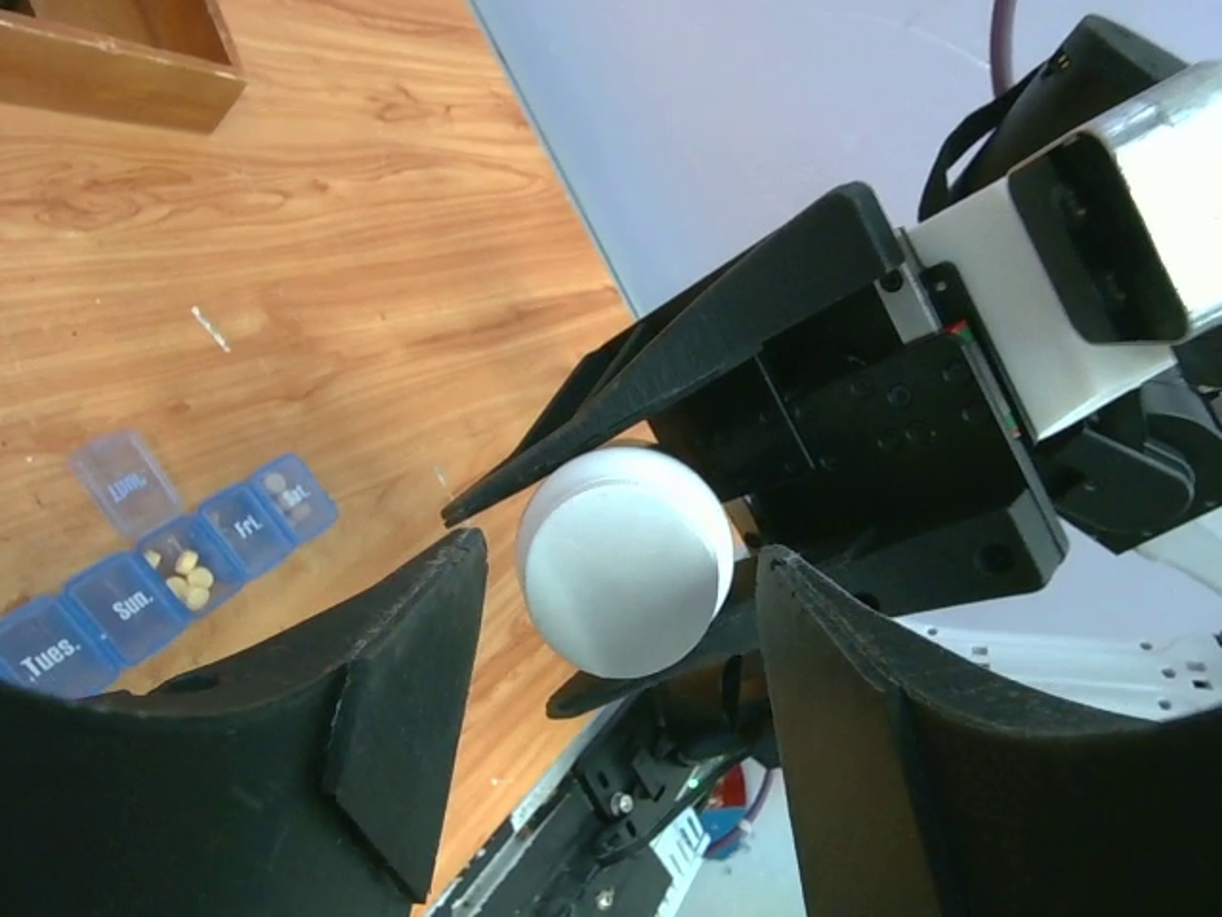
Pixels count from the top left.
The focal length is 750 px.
1. Please give distance of the organizer located at (174, 583) from the cap located at (621, 558). Answer in a sentence.
My estimate is 24.2 cm.
2. Compare the depth of the cap and the organizer; which is closer to the camera? Answer in a sentence.
It looks like the cap is nearer.
3. Do you know how wide the cap is? Tell me briefly.
Somewhere near 4.5 cm.
